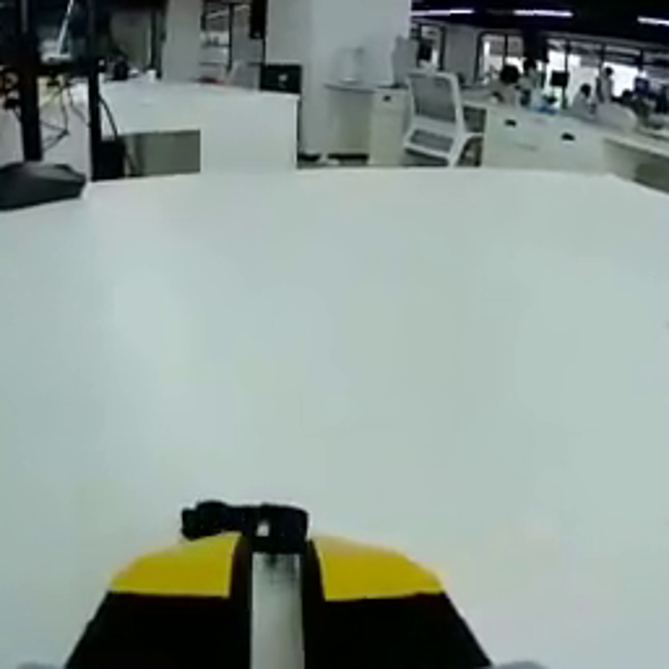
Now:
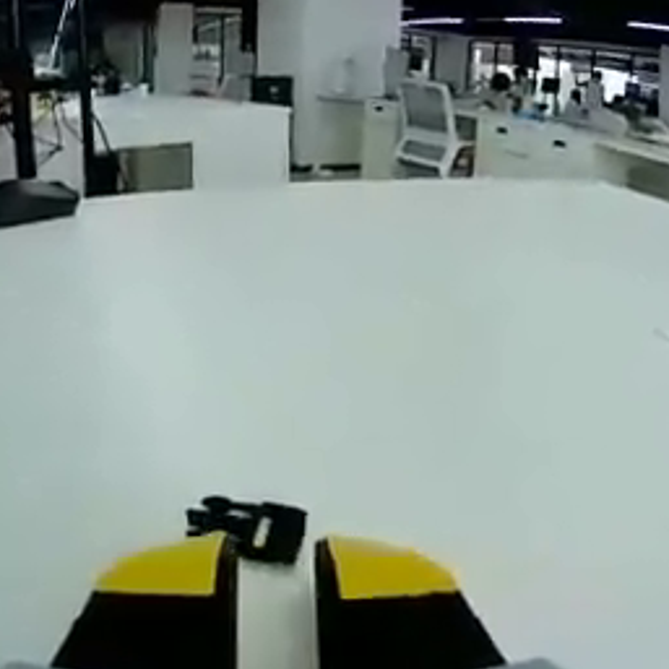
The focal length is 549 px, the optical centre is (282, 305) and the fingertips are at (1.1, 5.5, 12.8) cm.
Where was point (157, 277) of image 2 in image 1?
[172, 259]
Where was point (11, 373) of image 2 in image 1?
[24, 354]
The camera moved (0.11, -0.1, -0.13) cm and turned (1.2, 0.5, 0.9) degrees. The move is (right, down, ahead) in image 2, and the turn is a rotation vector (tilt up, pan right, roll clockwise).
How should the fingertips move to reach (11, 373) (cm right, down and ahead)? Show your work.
Same point in image 1: (24, 354)
Lens distortion: too large to triangulate
Estimated depth ≈ 22.0 cm
Right of the camera ≈ -11.9 cm
Down from the camera ≈ 3.0 cm
Offset = (right, down, depth) - fingertips = (-11.9, 3.0, 22.0) - (1.1, 5.5, 12.8) = (-13.0, -2.5, 9.2) cm
Between the fingers? no
